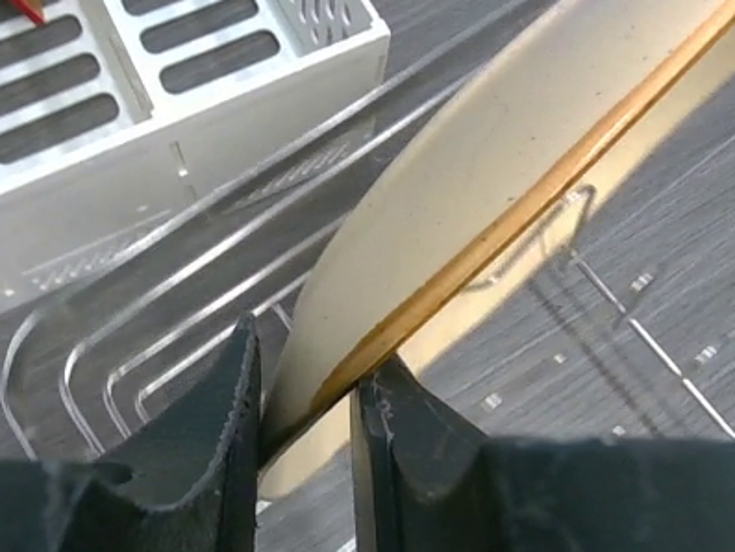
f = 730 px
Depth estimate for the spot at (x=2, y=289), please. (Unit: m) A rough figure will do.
Looks like 0.27m.
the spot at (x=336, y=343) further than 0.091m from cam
Yep
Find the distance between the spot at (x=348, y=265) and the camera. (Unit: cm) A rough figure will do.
I'd estimate 13cm.
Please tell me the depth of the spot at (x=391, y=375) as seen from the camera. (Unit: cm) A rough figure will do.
Roughly 12cm.
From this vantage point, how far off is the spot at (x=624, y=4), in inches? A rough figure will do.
4in or so.
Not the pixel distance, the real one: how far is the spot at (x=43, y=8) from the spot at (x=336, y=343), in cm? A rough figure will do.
The distance is about 29cm.
